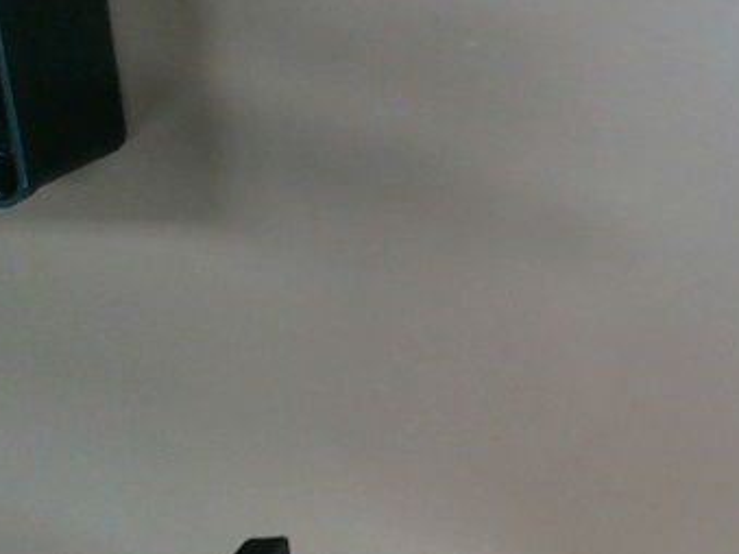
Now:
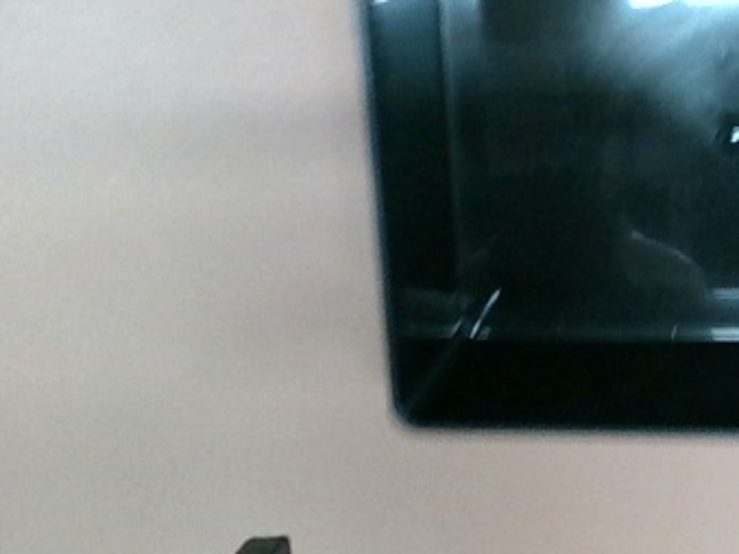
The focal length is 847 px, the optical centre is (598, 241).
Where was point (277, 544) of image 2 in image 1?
on the gripper
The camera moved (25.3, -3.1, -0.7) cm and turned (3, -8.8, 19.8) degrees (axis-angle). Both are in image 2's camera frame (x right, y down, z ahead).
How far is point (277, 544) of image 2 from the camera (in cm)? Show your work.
In image 1: it moves with the camera, so can't triangulate
Depth ≈ 14.6 cm
